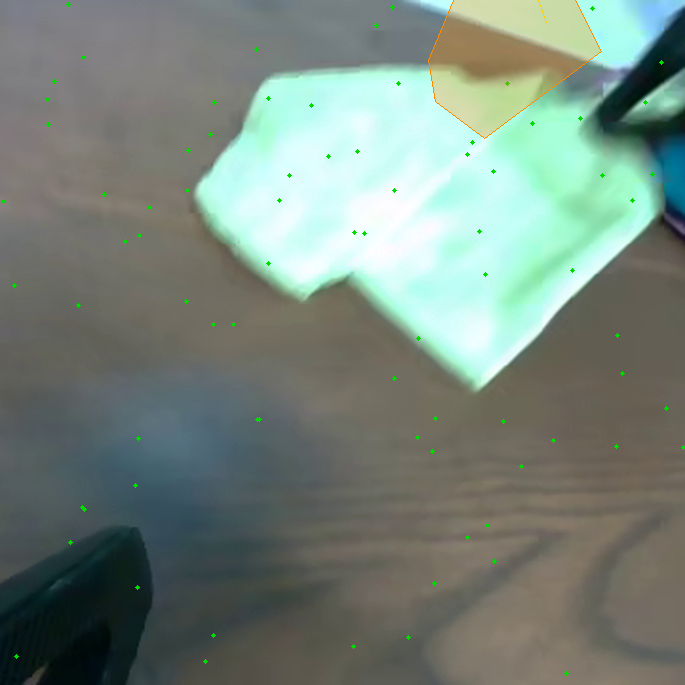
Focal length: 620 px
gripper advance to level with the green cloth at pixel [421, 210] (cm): 29
